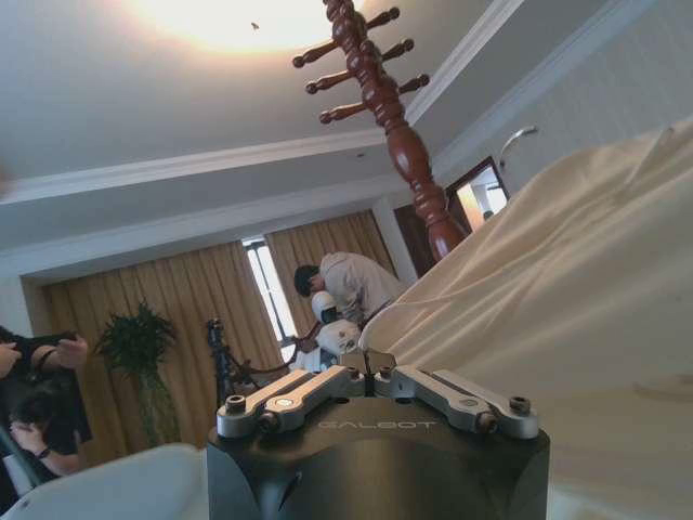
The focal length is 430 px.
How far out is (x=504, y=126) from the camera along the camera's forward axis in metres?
4.222

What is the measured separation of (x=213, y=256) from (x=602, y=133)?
13.062 ft

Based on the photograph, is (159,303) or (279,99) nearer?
(279,99)

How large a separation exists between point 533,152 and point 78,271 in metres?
4.513

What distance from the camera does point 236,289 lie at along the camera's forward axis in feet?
15.916

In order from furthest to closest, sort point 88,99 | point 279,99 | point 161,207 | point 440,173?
point 440,173 → point 161,207 → point 279,99 → point 88,99

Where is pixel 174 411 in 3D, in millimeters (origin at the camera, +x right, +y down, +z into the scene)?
(-1678, 1492, 4220)

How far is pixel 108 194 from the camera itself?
324.2cm

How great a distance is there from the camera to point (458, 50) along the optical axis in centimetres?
317.9

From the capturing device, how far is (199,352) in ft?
14.788

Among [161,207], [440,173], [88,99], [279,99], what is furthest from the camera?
[440,173]

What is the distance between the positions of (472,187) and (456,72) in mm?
1791

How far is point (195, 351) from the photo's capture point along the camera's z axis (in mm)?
4497

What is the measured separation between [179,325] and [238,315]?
0.640 meters

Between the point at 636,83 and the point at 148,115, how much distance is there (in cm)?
348.5

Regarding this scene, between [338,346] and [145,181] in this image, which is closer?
[338,346]

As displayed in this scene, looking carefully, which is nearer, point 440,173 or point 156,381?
point 156,381

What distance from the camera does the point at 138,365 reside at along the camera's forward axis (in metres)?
3.779

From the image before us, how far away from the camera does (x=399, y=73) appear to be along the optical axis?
10.585 ft

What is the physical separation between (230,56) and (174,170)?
3.895ft

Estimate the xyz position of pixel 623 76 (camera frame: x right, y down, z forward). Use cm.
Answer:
(214.0, -141.9, 319.7)

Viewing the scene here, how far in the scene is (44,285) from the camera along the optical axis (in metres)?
4.082

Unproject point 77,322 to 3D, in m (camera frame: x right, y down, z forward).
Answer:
(-2.595, 0.586, 4.114)
